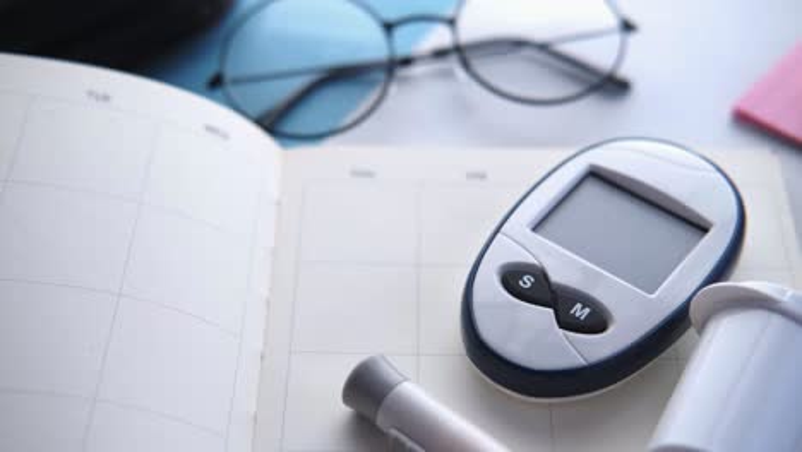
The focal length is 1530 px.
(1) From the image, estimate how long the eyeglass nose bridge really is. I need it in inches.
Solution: 0.8 in
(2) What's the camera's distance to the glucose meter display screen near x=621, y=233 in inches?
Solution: 15.1 in
